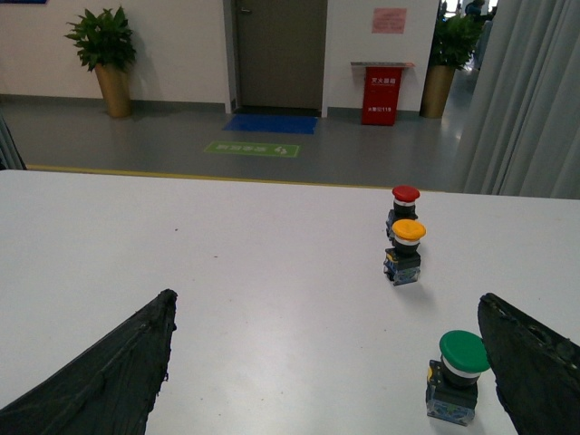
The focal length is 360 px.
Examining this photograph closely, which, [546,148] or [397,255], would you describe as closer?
[397,255]

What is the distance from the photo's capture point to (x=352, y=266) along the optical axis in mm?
466

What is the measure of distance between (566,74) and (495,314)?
1323 millimetres

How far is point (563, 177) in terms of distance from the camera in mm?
1077

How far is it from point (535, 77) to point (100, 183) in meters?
1.40

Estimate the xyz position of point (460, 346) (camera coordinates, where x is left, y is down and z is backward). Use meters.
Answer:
(-0.118, 0.087, -0.249)

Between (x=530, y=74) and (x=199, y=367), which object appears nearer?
(x=199, y=367)

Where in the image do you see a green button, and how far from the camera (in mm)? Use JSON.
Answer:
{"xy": [458, 373], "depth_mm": 242}

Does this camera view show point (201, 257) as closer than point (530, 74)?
Yes

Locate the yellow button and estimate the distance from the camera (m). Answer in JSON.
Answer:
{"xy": [407, 249], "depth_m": 0.409}

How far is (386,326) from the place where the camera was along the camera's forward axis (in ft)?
1.25

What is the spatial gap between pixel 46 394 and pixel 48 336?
378 millimetres

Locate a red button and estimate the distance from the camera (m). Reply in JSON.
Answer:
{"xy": [405, 202], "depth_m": 0.485}

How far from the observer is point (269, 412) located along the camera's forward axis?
0.30 metres

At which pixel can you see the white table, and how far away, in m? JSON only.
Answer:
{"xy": [227, 273], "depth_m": 0.454}

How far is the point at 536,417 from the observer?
0.258 ft

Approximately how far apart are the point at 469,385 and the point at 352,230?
0.31 m

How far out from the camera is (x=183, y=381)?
0.32 metres

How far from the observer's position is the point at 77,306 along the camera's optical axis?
0.40 metres

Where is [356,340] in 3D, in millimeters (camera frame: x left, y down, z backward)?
(-66, 120, -365)

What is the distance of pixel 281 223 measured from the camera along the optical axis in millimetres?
559
